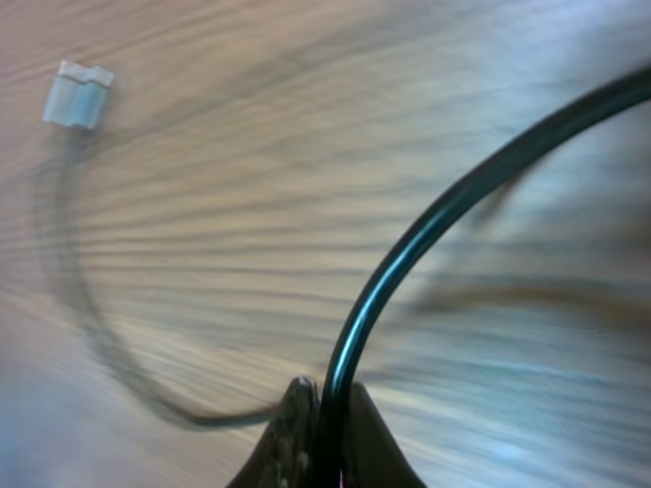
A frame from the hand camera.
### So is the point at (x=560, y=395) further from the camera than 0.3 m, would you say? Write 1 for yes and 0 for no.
0

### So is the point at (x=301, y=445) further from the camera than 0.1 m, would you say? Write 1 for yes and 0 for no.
0

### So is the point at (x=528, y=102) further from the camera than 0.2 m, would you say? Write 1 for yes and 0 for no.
0

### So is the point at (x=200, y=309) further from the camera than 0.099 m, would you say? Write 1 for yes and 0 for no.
1

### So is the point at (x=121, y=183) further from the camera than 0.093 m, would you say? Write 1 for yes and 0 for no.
1

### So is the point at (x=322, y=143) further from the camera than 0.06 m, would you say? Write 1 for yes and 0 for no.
1

